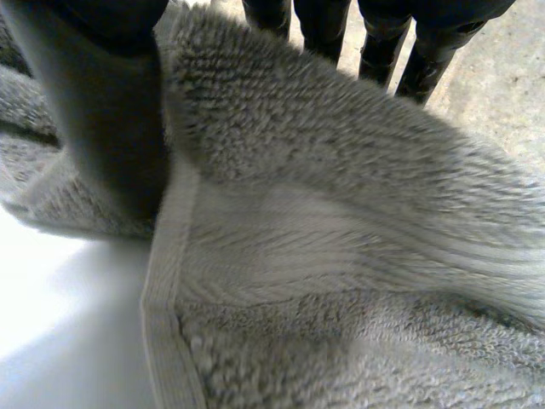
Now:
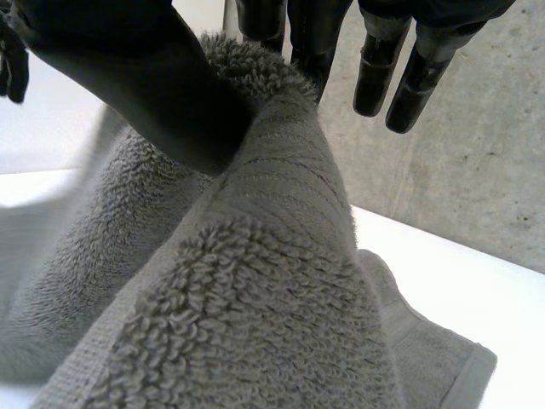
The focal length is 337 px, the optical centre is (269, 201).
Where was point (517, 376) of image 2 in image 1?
out of view
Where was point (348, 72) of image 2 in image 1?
out of view
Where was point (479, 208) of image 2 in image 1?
[516, 135]
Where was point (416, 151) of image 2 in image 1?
[461, 67]
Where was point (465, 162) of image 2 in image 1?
[514, 84]
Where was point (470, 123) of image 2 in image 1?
[533, 39]
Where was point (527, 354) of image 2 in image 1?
out of view
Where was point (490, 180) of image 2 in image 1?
[537, 105]
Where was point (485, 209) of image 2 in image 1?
[523, 136]
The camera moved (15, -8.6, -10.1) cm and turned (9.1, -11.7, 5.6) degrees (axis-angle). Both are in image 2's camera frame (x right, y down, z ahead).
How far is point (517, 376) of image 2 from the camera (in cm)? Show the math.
In image 1: out of view, so can't triangulate
Depth ≈ 33.9 cm
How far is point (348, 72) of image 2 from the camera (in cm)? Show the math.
In image 1: out of view, so can't triangulate
Depth ≈ 70.3 cm
